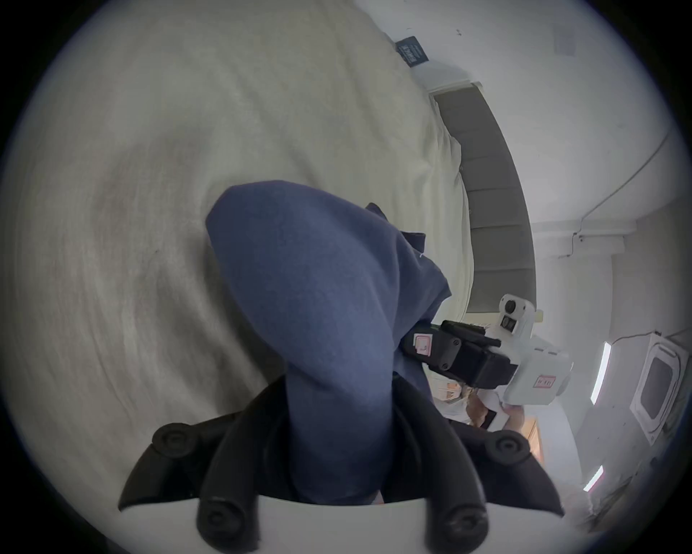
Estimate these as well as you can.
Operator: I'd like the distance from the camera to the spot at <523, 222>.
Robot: 0.561 m.
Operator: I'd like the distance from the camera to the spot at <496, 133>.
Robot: 0.575 m.
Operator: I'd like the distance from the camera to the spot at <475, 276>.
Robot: 0.682 m.
